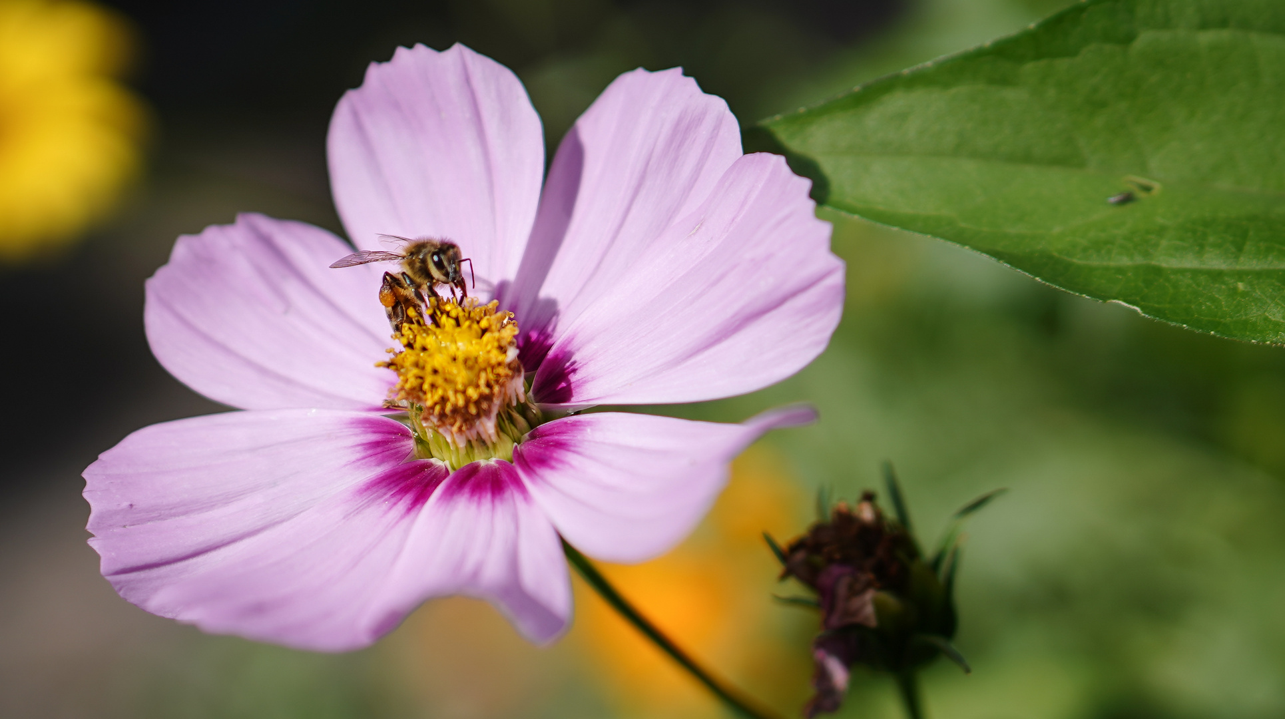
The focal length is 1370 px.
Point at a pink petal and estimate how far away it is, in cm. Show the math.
Pixel: (301, 529)
Edge pixels: (85, 494), (555, 556)
Size in pixels = √((555 - 85)² + (556 - 494)²) = 474 px
Actual size ≈ 3.9 cm
Distance from the camera = focal length · actual size / size in pixels = 1370 · 3.9 / 474 = 11.3 cm
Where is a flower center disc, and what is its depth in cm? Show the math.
Pixel: (460, 377)
Edge pixels: (436, 298), (485, 456)
Size in pixels = √((485 - 436)² + (456 - 298)²) = 165 px
Actual size ≈ 1.5 cm
Distance from the camera = focal length · actual size / size in pixels = 1370 · 1.5 / 165 = 12.5 cm
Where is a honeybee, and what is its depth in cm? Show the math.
Pixel: (421, 263)
Edge pixels: (331, 265), (472, 269)
Size in pixels = √((472 - 331)² + (269 - 265)²) = 141 px
Actual size ≈ 1.2 cm
Distance from the camera = focal length · actual size / size in pixels = 1370 · 1.2 / 141 = 11.7 cm
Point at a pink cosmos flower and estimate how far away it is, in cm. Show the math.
Pixel: (578, 338)
Edge pixels: (106, 564), (799, 179)
Size in pixels = √((799 - 106)² + (564 - 179)²) = 793 px
Actual size ≈ 6.7 cm
Distance from the camera = focal length · actual size / size in pixels = 1370 · 6.7 / 793 = 11.6 cm
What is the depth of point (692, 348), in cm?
11.0
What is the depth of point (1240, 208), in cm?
10.3
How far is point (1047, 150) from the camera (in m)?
0.11
